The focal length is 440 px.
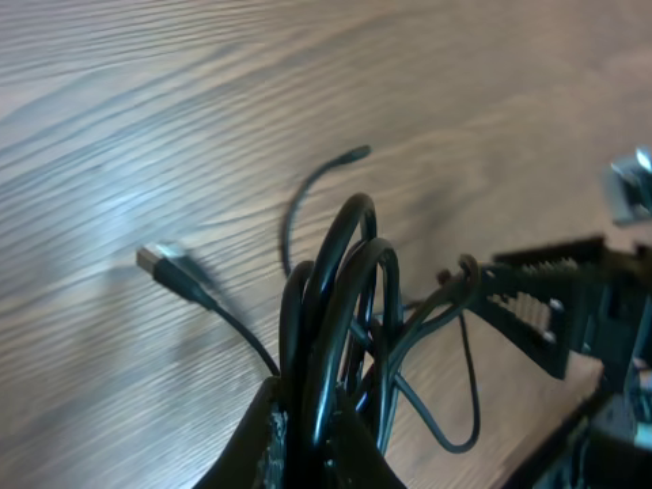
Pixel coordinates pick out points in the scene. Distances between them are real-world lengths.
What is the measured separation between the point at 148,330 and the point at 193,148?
13.2 cm

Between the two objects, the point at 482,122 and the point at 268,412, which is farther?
the point at 482,122

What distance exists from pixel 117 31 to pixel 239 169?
0.12 metres

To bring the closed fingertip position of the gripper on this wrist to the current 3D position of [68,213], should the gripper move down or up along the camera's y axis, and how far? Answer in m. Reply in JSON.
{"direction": "up", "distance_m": 0.053}

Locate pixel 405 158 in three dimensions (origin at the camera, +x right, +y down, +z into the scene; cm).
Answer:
(7.4, -8.1, 41.9)

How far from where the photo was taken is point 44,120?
269mm

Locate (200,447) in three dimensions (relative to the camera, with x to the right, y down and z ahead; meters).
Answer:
(-0.089, 0.144, 0.309)

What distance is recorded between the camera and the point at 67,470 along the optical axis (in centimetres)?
26.6

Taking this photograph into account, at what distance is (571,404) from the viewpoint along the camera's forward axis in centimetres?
53.3

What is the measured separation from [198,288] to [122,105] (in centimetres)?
13.6

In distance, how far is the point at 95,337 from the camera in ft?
0.91

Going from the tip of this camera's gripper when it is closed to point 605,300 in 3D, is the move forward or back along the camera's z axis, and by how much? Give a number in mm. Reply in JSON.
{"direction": "forward", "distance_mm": 149}

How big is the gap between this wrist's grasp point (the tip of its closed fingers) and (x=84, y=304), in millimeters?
235

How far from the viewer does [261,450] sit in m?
0.06

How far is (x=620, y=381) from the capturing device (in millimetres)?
246

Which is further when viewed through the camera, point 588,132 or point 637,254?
point 588,132

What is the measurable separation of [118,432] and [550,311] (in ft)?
0.93

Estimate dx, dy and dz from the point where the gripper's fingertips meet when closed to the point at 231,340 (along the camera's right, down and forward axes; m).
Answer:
(-0.066, 0.037, 0.229)

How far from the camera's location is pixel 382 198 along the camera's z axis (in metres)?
0.40

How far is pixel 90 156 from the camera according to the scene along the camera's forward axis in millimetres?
281

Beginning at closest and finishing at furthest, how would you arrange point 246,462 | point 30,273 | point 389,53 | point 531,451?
point 246,462, point 30,273, point 389,53, point 531,451

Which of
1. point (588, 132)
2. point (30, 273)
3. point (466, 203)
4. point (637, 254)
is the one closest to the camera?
point (30, 273)

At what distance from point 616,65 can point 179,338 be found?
0.68 m

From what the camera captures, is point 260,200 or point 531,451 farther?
point 531,451

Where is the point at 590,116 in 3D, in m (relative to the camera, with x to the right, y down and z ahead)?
(0.345, -0.168, 0.585)

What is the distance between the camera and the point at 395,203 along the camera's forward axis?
0.41 meters

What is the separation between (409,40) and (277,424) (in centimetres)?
43.0
